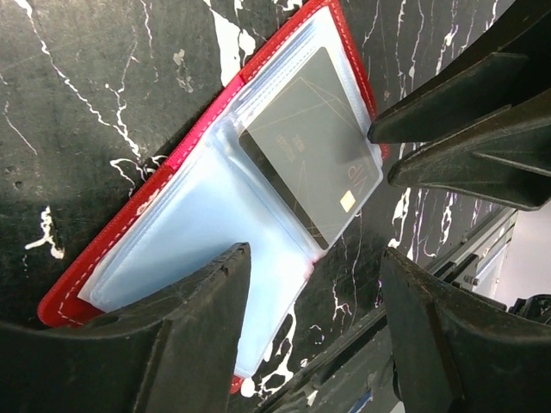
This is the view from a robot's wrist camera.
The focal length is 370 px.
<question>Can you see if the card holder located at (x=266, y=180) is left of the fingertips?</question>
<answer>Yes.</answer>
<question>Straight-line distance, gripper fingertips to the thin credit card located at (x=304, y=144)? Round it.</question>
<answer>The Euclidean distance from the gripper fingertips to the thin credit card located at (x=304, y=144) is 2 inches.</answer>
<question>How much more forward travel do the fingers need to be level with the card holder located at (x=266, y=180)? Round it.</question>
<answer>The fingertips would come level with the card holder located at (x=266, y=180) after a forward move of 1 inch.</answer>
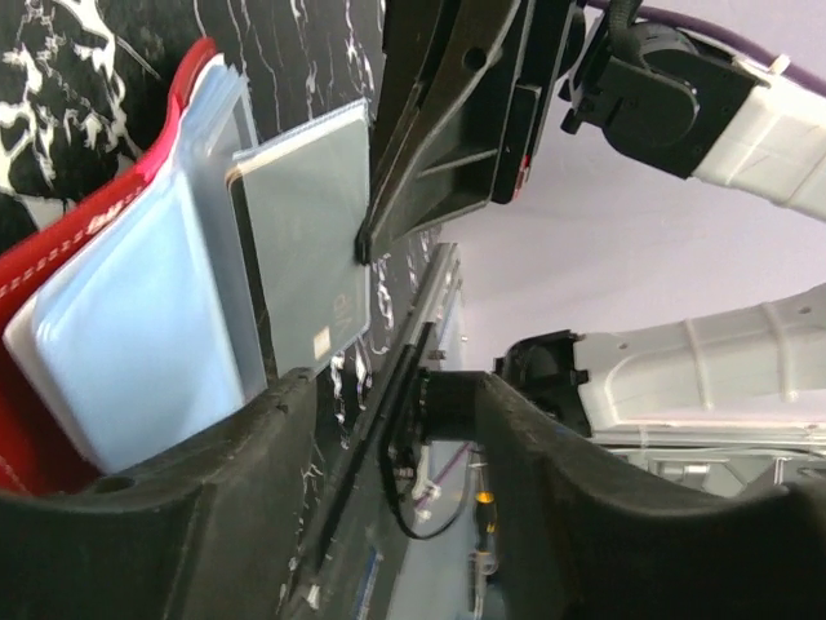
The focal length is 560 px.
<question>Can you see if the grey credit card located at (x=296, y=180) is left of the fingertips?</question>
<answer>Yes.</answer>
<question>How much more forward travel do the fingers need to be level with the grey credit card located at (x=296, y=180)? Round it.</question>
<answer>The fingertips would come level with the grey credit card located at (x=296, y=180) after a forward move of 2 inches.</answer>
